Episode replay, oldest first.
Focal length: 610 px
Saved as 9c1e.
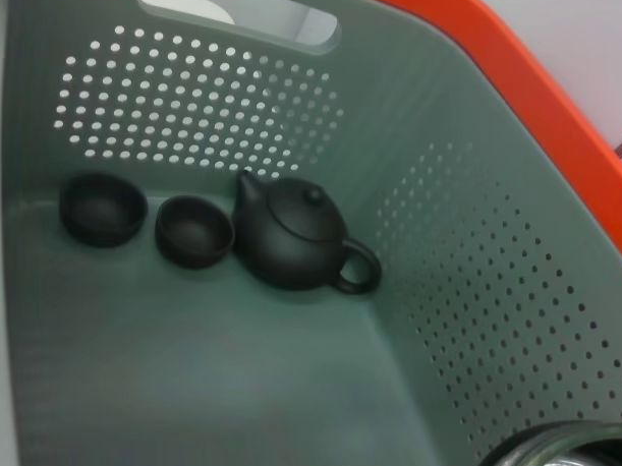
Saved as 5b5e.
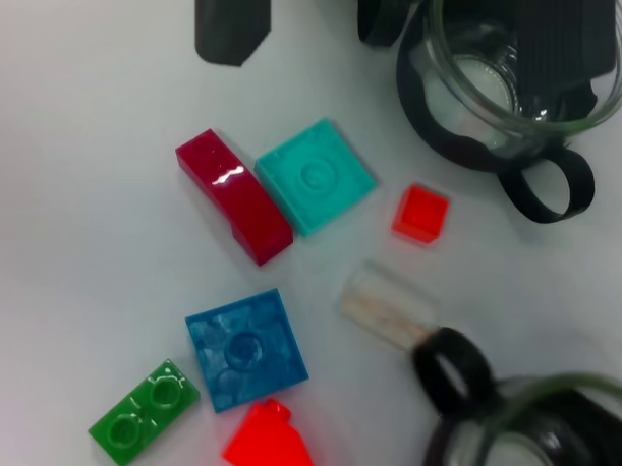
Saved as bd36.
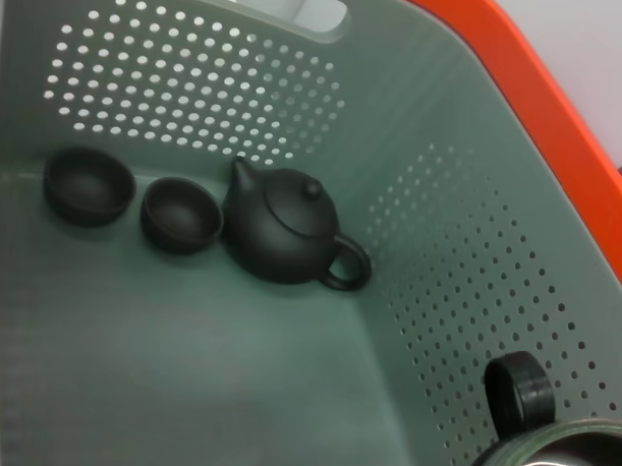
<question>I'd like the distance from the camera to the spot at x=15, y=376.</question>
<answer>277 mm</answer>
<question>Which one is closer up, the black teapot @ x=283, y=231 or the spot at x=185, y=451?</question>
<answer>The spot at x=185, y=451</answer>
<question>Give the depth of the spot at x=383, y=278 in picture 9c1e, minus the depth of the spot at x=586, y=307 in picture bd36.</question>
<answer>130 mm</answer>
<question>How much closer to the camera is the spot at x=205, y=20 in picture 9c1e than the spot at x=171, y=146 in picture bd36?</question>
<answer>51 mm</answer>
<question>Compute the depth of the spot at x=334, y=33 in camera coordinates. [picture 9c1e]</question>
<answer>349 mm</answer>
